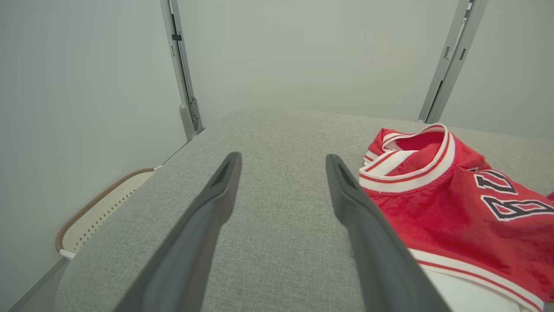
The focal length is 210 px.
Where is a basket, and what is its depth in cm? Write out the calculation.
Pixel: (85, 222)
Endpoints: (58, 251), (136, 170)
Apparent size = √((136 − 58)² + (251 − 170)²) = 112 px
Actual size ≈ 27.7 cm
Distance from the camera = focal length × actual size ÷ apparent size = 210 × 27.7 ÷ 112 = 51.9 cm
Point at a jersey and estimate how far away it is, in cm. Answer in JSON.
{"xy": [472, 221], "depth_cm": 19.6}
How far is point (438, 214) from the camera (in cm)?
22.3
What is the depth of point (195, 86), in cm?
94.4
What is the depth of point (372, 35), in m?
0.696
